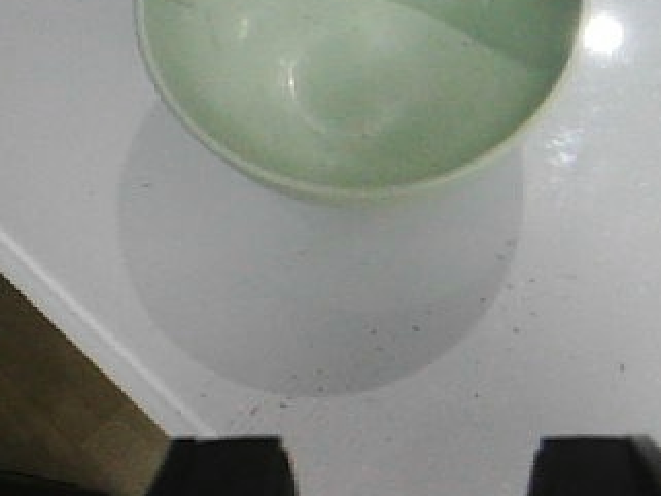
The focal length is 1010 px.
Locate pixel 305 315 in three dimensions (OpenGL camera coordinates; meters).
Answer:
(-0.008, -0.022, -0.331)

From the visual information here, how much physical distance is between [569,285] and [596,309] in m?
0.012

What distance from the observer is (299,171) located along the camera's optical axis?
1.057ft

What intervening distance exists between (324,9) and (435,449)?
0.516 ft

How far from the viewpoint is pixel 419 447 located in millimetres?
315

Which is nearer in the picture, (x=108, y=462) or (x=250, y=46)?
(x=250, y=46)

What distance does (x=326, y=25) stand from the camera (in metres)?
0.362

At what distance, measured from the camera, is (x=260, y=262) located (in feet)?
1.108

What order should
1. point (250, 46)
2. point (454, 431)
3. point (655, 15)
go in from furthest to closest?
point (655, 15)
point (250, 46)
point (454, 431)

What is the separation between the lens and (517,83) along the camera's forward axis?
0.314 m

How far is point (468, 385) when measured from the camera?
1.050ft

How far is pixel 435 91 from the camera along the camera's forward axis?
340mm

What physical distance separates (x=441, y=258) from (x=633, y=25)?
11.3cm

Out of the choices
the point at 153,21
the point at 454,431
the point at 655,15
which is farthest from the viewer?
the point at 655,15

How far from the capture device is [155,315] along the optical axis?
1.096 ft

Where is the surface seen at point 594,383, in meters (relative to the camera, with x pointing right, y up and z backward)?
(0.084, -0.043, -0.318)

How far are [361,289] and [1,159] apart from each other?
0.132m

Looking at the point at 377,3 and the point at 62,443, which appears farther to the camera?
the point at 62,443

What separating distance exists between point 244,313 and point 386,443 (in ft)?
0.205

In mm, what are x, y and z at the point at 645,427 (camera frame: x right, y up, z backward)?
(98, -56, -313)

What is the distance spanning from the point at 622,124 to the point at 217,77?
0.140 m

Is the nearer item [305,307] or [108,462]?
[305,307]

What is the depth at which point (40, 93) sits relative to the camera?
0.364m
